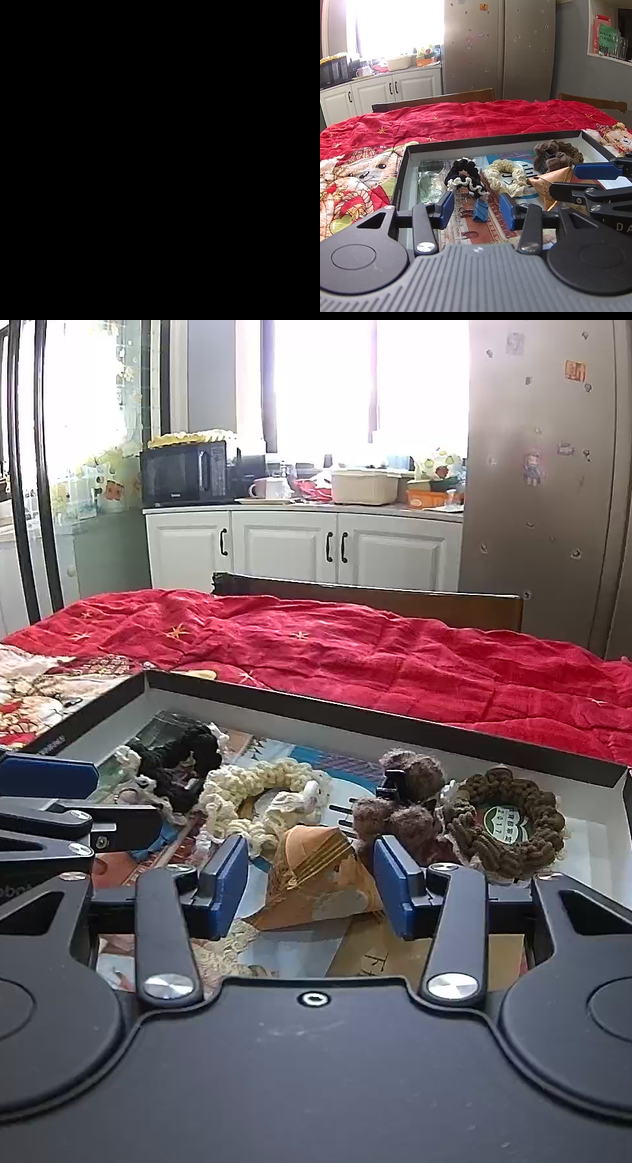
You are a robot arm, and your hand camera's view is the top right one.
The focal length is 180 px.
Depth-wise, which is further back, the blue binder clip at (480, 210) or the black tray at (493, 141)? the black tray
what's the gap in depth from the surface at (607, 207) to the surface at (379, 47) 1452 mm
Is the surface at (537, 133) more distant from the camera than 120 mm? yes
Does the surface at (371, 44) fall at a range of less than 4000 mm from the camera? yes
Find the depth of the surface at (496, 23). 1024 mm
